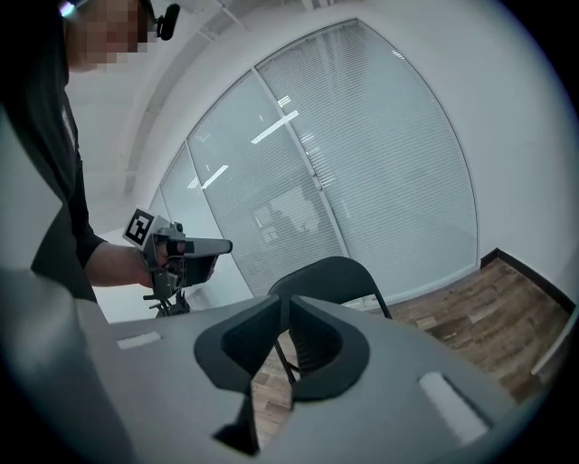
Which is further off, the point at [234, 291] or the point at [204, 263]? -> the point at [234, 291]
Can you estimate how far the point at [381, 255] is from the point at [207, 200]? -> around 1.751 m
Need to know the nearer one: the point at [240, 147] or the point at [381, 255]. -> the point at [381, 255]
